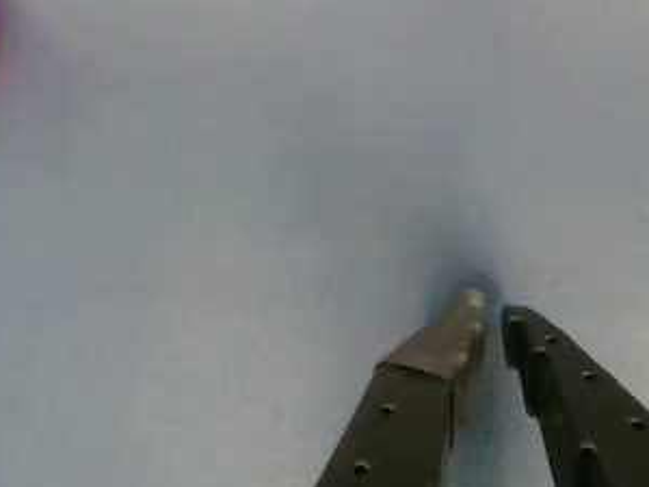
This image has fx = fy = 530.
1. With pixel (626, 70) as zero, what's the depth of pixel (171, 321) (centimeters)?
2.8cm.
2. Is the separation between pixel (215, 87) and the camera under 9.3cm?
No.
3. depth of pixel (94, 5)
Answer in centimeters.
15.0cm.
